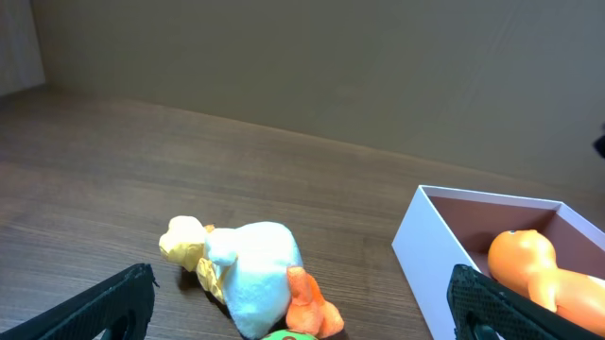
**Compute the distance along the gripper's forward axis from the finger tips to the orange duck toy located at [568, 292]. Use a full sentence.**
Measured along the approach axis, the fingertips are short of the orange duck toy located at [568, 292] by 134 millimeters.

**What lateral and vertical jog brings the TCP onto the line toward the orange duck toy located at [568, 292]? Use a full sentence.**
To line the gripper up with the orange duck toy located at [568, 292], it should move 247 millimeters to the right and 153 millimeters down.

